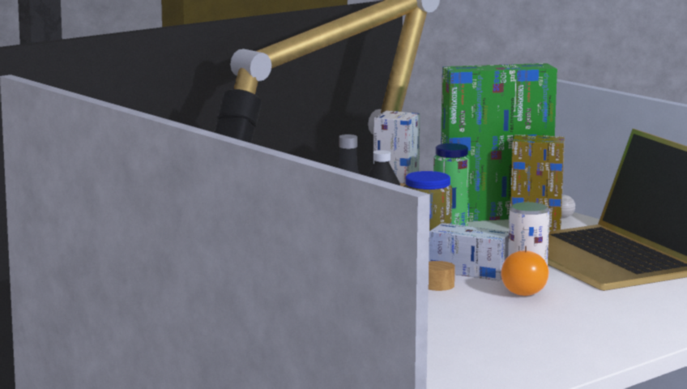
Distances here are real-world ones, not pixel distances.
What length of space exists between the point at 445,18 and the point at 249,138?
3281 millimetres

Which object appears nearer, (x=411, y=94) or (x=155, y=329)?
(x=155, y=329)

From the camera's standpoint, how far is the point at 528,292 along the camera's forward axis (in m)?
2.701

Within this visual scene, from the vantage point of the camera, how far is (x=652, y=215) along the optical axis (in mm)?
2970

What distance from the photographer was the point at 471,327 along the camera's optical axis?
257.0 cm

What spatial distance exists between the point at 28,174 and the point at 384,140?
702 mm

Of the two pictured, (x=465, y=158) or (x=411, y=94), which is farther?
(x=411, y=94)

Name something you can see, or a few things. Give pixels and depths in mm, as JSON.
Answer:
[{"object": "box", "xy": [493, 124], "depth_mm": 3110}]

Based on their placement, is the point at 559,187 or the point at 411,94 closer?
the point at 559,187

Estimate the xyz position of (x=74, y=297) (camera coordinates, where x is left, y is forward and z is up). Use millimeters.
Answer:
(436, 2720, -167)

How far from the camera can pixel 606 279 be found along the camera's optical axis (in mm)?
2766

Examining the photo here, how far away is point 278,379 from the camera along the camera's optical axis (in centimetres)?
232.5

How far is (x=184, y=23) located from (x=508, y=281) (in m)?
2.174

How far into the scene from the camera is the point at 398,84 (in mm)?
3257

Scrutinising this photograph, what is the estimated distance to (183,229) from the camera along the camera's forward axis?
2444 mm

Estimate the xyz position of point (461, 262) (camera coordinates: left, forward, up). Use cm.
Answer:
(-19.8, 281.9, -11.5)

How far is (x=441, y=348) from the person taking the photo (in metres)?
2.482

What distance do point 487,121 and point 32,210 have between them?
86.2 cm
